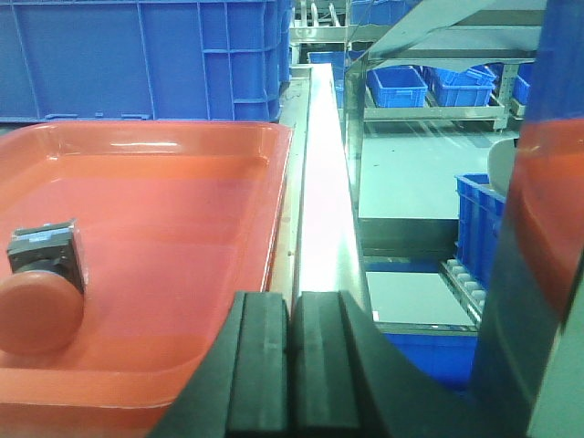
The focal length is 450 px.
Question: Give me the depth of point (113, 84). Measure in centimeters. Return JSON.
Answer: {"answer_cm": 51.7}

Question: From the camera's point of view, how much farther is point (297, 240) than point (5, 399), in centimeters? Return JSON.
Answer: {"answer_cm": 15.3}

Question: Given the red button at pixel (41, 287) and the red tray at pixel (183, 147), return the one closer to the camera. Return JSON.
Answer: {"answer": "red button"}

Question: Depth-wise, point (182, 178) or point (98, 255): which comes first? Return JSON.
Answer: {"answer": "point (98, 255)"}

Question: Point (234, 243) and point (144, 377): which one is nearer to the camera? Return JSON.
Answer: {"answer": "point (144, 377)"}

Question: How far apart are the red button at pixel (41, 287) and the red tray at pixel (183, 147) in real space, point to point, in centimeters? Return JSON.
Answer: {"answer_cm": 25.1}

